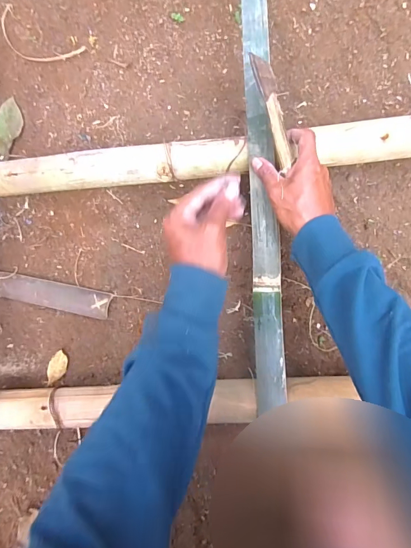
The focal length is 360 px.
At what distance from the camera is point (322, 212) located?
384 millimetres

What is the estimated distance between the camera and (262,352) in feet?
1.495

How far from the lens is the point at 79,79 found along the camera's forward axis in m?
0.566

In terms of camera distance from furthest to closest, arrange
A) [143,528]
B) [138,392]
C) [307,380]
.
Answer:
1. [307,380]
2. [138,392]
3. [143,528]

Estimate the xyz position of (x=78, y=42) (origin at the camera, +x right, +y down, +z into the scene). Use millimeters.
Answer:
(-199, -367, 563)

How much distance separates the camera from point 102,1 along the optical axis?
21.79 inches

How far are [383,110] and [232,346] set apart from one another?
39.9 cm

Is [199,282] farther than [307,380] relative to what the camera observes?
No

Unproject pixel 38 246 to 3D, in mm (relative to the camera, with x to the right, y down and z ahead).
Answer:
(-262, -45, 586)

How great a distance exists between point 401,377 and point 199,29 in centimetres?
54.4

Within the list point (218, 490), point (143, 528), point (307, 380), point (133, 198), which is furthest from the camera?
point (218, 490)

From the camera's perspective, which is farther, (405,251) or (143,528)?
(405,251)

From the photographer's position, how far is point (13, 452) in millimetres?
595

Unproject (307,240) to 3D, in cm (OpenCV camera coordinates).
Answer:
(11.0, -3.6, 38.2)

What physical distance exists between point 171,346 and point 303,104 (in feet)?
1.318

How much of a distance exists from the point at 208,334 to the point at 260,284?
0.417 feet

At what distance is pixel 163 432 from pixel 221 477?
38.7cm

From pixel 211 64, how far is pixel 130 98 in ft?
0.442

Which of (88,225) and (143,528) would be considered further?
(88,225)

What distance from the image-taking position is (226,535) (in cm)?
60.3

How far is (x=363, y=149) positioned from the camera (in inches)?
17.12

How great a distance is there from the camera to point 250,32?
438mm

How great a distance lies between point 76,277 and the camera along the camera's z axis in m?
0.571
